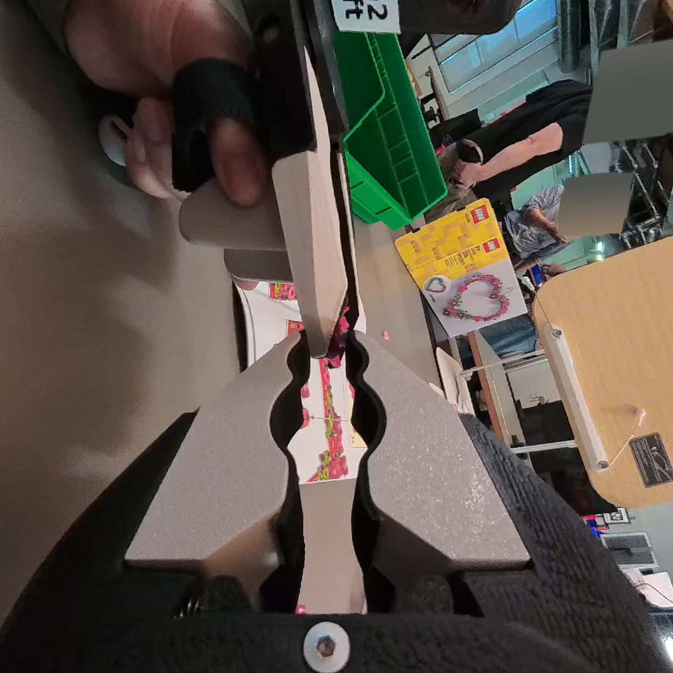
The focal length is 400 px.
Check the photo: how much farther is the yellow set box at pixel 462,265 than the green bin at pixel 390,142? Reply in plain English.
by 9.4 centimeters

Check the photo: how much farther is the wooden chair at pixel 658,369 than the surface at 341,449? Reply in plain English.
by 26.1 centimeters

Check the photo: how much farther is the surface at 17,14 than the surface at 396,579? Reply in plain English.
by 11.6 centimeters

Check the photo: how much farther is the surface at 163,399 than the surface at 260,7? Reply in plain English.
by 4.5 centimeters

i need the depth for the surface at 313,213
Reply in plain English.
About 13.2 centimeters from the camera.

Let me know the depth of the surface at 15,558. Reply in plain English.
11.1 centimeters from the camera.

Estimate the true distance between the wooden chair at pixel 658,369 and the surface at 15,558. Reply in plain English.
About 68.8 centimeters, straight-line.

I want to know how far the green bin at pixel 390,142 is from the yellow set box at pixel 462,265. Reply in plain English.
I'd say 21.0 centimeters.

